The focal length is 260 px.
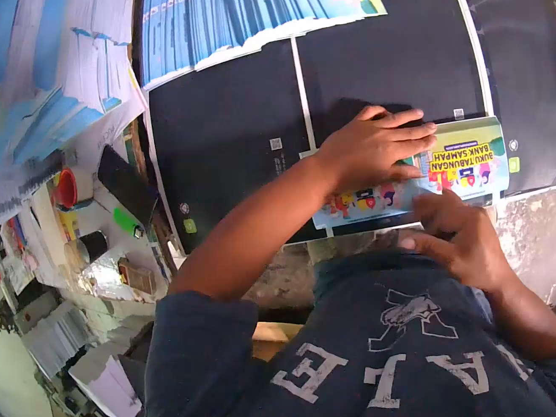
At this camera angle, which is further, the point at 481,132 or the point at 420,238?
the point at 481,132

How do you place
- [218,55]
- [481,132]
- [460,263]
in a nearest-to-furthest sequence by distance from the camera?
[460,263] → [481,132] → [218,55]

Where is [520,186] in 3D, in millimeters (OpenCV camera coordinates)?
(397, -32, 292)

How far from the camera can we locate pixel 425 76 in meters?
0.296

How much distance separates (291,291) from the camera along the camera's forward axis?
1.364m

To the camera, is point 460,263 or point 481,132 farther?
point 481,132

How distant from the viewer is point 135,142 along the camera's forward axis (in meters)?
0.394

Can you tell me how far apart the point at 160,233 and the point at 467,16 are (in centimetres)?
63.1

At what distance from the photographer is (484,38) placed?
23.9 centimetres

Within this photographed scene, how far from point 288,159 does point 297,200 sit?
4.21 inches

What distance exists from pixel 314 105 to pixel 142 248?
38.7cm

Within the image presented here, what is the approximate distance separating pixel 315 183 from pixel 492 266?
8.53 inches

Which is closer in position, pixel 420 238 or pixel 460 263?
pixel 460 263

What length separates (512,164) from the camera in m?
0.285

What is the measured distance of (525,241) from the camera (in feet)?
3.158

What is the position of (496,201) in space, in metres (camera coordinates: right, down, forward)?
(0.349, -0.007, 0.312)

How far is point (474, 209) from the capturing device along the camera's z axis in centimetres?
20.9

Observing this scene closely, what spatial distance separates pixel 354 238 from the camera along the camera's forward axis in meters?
0.428

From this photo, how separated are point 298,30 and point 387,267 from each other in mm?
406

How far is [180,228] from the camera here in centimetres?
45.8

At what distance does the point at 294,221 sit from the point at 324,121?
0.155 metres

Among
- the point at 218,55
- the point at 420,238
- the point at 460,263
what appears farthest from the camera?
the point at 218,55

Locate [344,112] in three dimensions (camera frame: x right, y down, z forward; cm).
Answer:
(9.1, -13.6, 34.3)
